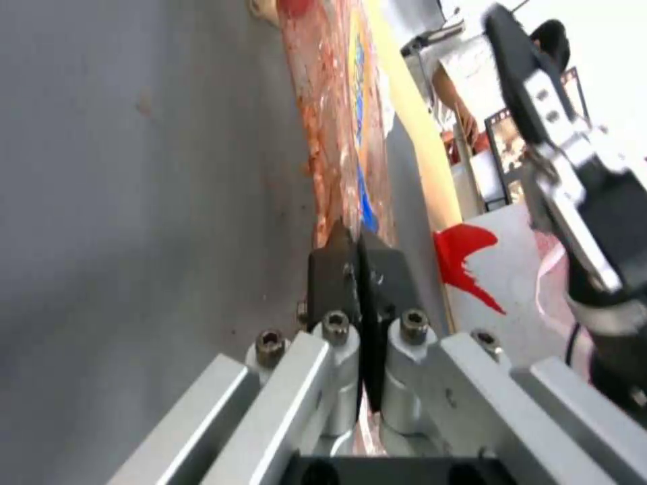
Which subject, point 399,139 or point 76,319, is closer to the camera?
point 76,319

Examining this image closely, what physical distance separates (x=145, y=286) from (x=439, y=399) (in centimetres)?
10.0

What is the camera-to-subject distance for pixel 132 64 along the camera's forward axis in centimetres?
13.7

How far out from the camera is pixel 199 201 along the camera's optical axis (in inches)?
5.76

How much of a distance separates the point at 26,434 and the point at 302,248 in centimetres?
13.6

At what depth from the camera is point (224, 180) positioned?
0.16 metres

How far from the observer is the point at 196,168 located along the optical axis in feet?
0.49

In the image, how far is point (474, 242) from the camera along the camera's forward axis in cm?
45.8

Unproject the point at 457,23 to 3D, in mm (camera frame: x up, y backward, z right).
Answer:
(1000, -1957, 808)

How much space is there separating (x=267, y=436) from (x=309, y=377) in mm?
15

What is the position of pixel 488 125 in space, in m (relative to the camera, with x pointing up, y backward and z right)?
(0.385, -1.403, 0.712)

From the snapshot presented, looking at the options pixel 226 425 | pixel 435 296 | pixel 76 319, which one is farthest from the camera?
pixel 435 296

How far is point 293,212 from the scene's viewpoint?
202mm

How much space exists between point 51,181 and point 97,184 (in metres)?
0.01

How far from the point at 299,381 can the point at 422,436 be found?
0.158 feet

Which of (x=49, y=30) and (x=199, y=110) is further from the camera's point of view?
(x=199, y=110)

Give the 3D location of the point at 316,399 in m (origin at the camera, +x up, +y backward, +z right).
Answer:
(-0.028, -0.079, -0.002)

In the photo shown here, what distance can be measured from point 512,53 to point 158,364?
0.640ft

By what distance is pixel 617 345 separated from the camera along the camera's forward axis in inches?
7.04

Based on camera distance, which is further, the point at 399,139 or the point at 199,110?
the point at 399,139

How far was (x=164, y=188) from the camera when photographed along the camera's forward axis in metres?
0.13

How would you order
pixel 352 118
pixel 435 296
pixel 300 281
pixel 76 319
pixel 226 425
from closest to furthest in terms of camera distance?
pixel 226 425
pixel 76 319
pixel 352 118
pixel 300 281
pixel 435 296

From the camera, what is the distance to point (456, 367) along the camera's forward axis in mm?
76
